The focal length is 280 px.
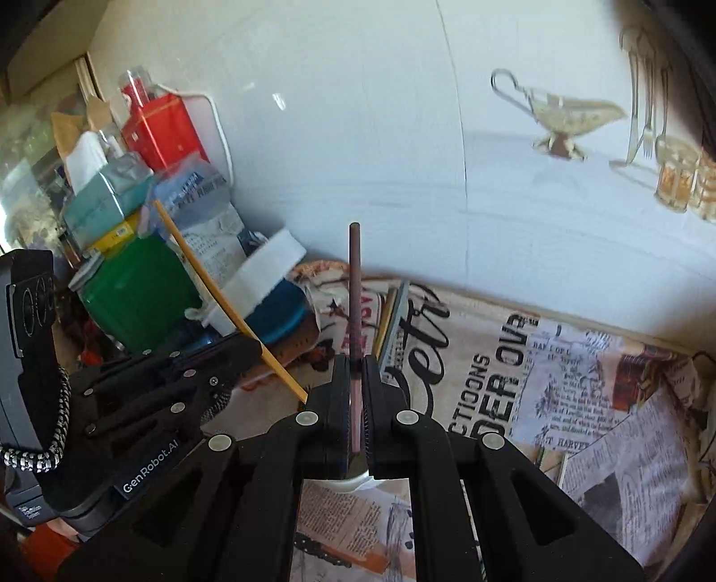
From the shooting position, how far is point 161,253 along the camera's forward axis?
354 mm

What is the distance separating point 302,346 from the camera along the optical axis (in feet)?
1.291

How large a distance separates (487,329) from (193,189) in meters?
0.458

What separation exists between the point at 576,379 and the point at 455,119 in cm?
34.6

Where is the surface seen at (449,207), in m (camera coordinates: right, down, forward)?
(0.111, -0.099, 0.284)

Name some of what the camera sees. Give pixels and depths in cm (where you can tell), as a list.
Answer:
- red box (156,130): 30.3 cm
- green container (134,291): 33.3 cm
- dark brown chopstick (355,278)

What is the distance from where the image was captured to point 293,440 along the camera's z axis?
0.068m

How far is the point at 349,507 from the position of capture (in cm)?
24.6

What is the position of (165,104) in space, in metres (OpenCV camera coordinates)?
(-0.304, -0.314, 0.295)

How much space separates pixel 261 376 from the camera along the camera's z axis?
37.1cm

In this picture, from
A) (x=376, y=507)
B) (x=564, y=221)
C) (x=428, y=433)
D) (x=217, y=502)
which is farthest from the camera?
(x=376, y=507)

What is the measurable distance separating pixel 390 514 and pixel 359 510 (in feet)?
0.115

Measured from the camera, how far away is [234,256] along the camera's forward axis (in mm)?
365

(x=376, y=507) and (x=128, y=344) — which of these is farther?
(x=128, y=344)

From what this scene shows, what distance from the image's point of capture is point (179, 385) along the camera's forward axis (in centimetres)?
10.6

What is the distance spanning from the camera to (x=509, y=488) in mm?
45

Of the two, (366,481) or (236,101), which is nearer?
(366,481)

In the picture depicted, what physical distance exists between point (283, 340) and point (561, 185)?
0.414 metres
